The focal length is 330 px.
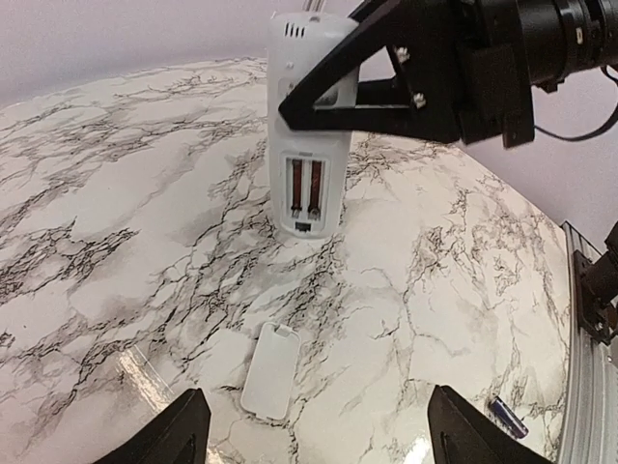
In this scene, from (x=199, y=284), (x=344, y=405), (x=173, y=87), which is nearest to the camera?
(x=344, y=405)

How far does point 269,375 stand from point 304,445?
46 mm

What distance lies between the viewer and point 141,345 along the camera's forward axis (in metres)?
0.168

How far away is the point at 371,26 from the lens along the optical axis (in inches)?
4.32

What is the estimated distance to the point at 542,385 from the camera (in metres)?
0.232

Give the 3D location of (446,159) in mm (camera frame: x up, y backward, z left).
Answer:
(131, -503, -219)

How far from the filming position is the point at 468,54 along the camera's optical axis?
0.100 m

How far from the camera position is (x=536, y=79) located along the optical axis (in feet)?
0.388

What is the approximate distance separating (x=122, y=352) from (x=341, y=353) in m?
0.140

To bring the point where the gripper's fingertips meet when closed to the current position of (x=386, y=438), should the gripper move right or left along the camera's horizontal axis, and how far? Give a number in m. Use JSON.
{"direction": "right", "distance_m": 0.043}

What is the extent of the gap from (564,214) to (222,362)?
2.198 feet

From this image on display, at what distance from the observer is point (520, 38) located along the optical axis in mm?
87

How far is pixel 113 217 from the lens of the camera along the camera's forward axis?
225 millimetres

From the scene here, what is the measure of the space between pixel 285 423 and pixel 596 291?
0.454 meters

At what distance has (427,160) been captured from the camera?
18.46 inches

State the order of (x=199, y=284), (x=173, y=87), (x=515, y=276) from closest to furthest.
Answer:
1. (x=199, y=284)
2. (x=515, y=276)
3. (x=173, y=87)

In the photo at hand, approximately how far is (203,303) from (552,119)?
63.5 centimetres

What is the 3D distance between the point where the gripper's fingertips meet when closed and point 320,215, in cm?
12.8

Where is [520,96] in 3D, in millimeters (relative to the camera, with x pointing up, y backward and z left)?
(57, -103, -82)

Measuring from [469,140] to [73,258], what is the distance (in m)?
0.255

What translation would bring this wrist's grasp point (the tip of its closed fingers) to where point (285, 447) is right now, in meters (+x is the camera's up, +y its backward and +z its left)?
(-0.062, -0.062, 0.017)

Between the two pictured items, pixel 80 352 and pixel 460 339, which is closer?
pixel 80 352

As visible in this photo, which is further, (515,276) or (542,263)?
(542,263)

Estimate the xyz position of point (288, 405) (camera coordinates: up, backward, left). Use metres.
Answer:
(-0.097, -0.173, 0.016)

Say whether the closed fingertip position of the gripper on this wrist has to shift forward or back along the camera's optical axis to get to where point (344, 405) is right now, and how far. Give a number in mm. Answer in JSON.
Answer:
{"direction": "forward", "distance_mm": 89}

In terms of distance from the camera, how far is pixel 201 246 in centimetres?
23.4

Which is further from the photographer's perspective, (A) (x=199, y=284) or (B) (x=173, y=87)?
(B) (x=173, y=87)
